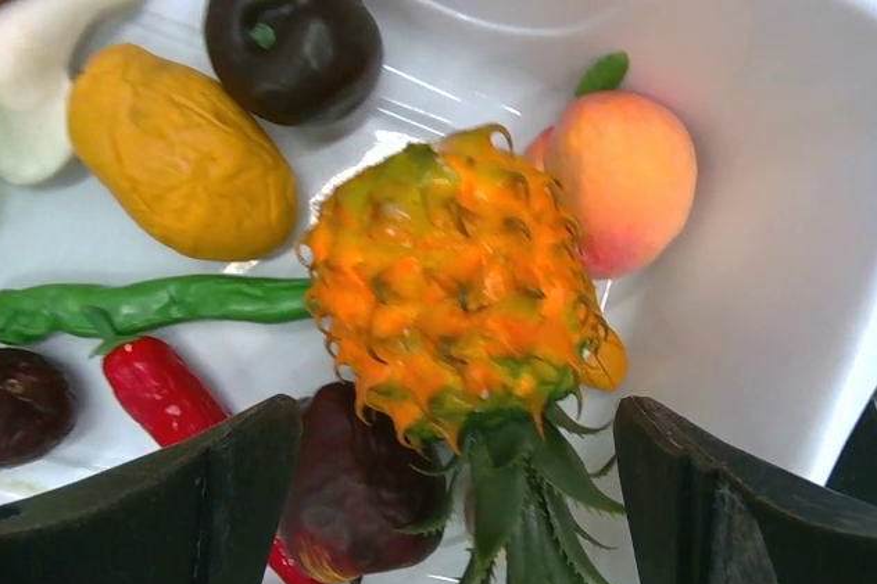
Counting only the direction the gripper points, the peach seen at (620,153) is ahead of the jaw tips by 4.7 in.
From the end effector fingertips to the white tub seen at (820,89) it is 6.0 in.
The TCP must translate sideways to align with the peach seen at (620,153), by 2.4 in to the right.
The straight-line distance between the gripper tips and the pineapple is 1.7 in.
